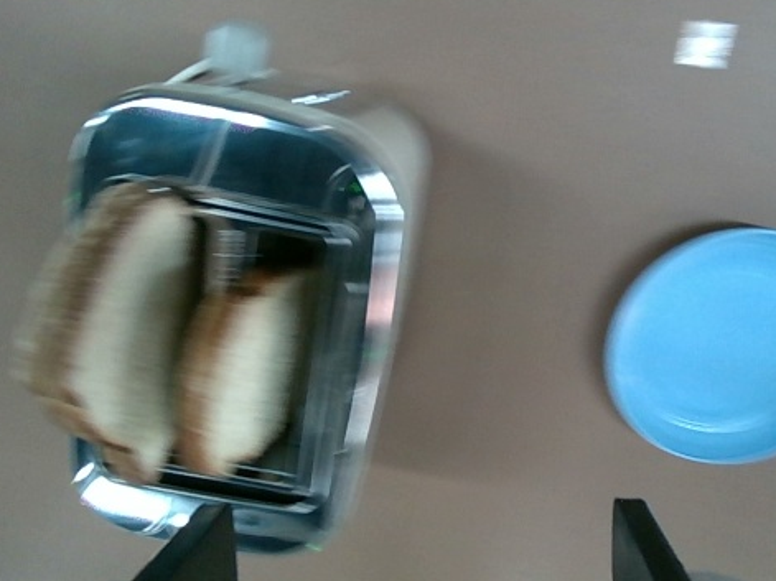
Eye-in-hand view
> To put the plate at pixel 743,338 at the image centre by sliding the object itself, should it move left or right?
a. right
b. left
b
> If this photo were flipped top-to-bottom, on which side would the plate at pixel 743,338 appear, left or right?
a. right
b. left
a
